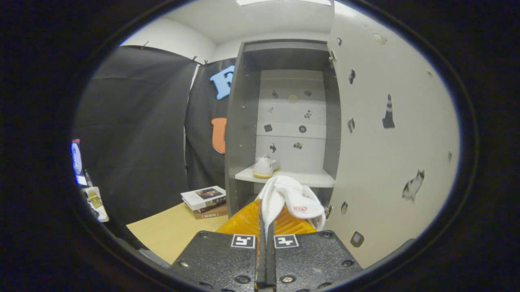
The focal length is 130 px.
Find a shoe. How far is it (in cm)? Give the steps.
Pixel: (266, 166)
Endpoints: (255, 163), (274, 171)
Span in pixels = sqrt((274 - 255)^2 + (171 - 163)^2) = 21 px
True span: about 6.6 cm
Distance from the camera = focal length * true span / span in pixels = 130 * 6.6 / 21 = 40.9 cm
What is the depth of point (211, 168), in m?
0.940
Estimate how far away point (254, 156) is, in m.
0.671
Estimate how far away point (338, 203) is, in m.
0.277
